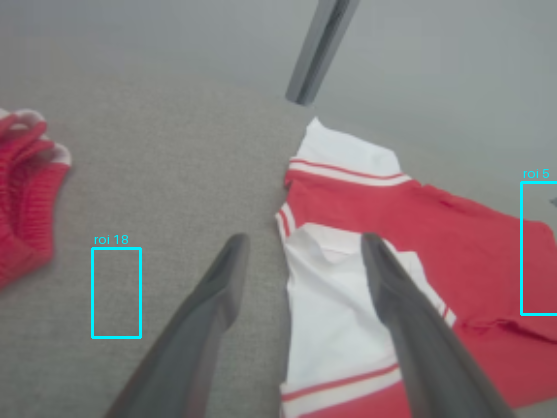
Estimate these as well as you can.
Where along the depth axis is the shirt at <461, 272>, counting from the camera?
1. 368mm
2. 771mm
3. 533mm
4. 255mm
4.
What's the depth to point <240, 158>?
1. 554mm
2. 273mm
2.
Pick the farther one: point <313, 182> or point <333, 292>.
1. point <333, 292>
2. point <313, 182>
2.
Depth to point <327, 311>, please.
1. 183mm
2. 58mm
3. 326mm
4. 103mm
1.
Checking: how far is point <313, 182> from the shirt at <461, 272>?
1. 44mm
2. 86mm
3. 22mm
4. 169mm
4.
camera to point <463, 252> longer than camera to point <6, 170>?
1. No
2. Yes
2.
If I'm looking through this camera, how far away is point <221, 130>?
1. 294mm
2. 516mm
1.
